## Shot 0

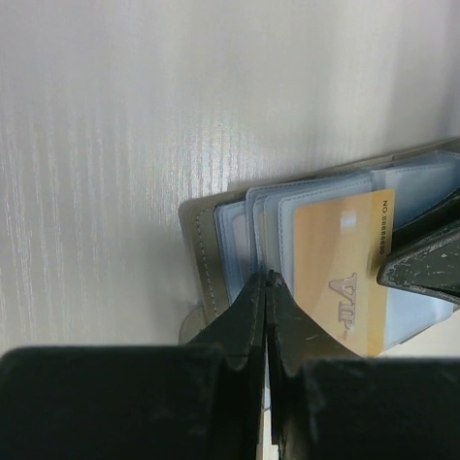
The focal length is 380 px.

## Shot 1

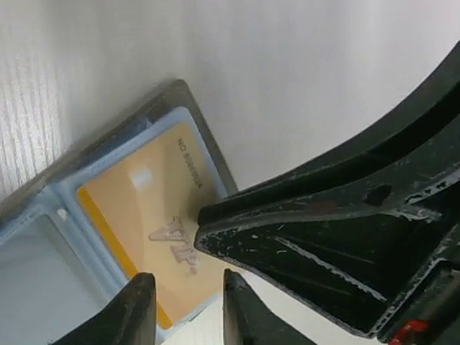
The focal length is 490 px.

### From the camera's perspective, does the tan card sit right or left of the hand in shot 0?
Right

